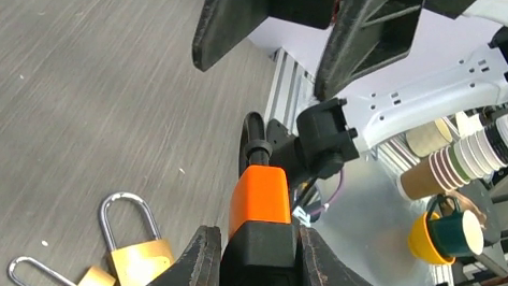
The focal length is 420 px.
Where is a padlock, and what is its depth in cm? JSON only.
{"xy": [143, 262], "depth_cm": 40.8}
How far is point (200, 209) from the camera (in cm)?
51.0
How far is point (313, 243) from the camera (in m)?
0.118
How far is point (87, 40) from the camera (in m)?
0.495
